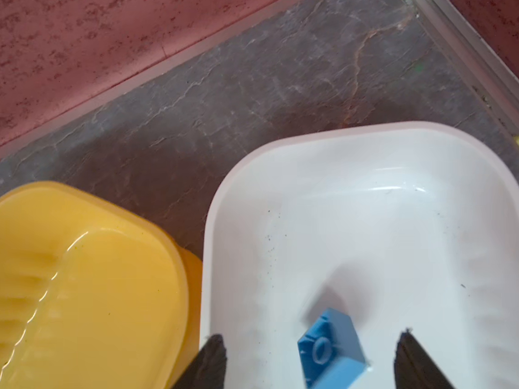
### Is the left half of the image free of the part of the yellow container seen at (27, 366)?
No.

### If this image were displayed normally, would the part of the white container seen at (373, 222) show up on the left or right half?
Right.

